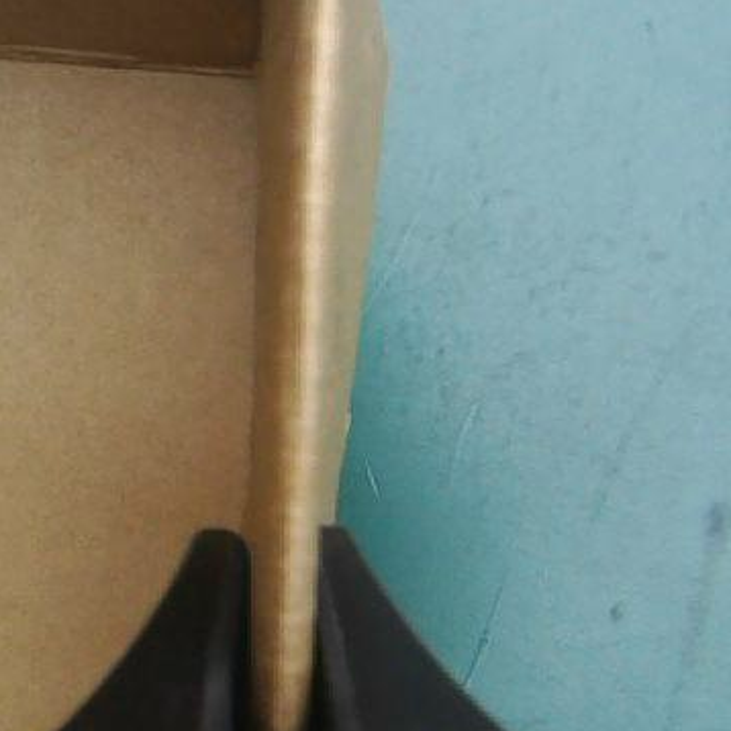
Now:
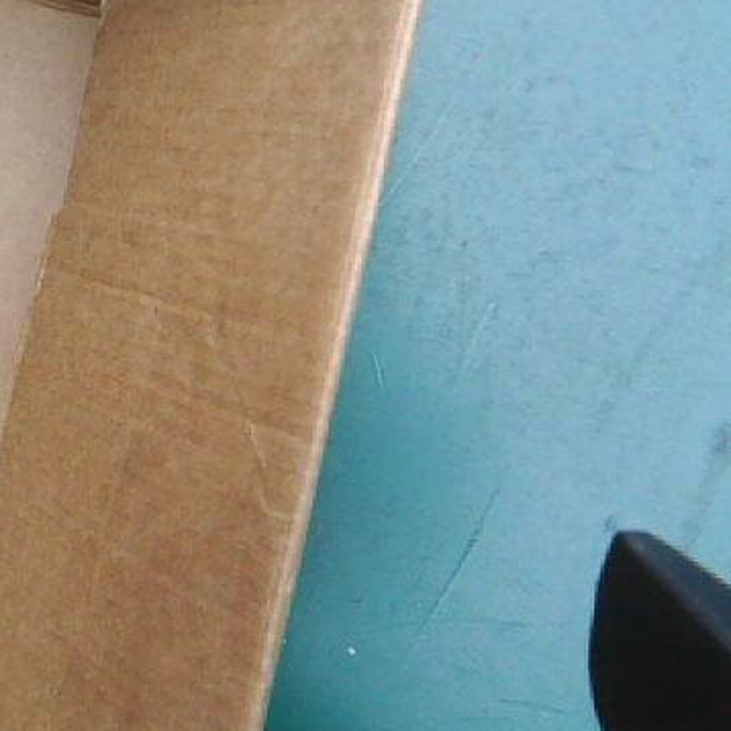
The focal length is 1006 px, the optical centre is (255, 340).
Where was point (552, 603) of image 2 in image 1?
[569, 697]
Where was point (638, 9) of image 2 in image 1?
[577, 123]
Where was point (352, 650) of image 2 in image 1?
out of view
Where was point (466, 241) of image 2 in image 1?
[444, 349]
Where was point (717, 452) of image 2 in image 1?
[713, 531]
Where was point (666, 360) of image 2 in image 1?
[649, 446]
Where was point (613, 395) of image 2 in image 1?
[602, 484]
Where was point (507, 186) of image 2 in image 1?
[476, 295]
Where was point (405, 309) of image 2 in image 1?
[393, 418]
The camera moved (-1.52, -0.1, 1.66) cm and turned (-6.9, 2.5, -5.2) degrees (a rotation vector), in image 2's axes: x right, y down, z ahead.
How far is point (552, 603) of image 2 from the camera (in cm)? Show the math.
Match in image 1: (569, 697)
Lens distortion: small
With the camera's turn undone = (569, 697) rotated by (6.9, -2.5, 5.2) degrees = (485, 586)
Shift in x = 485 − 552 = -67 px
Pixels from centre = 485 − 255 = 230 px
Depth = (focal length × move right − pixels from centre × move ahead) ÷ shift = (1006 × (-1.52) − 230 × 1.66) ÷ (-67) = (-1529.12 − 381.8) ÷ (-67) = -1910.92 ÷ (-67) = 28.5 cm
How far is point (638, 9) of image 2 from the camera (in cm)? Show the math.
Match in image 1: (577, 123)
Lens distortion: small
With the camera's turn undone = (577, 123) rotated by (6.9, -2.5, 5.2) degrees = (563, 25)
Shift in x = 563 − 638 = -75 px
Pixels from centre = 563 − 255 = 308 px
Depth = (focal length × move right − pixels from centre × move ahead) ÷ shift = (1006 × (-1.52) − 308 × 1.66) ÷ (-75) = (-1529.12 − 511.28) ÷ (-75) = -2040.4 ÷ (-75) = 27.2 cm
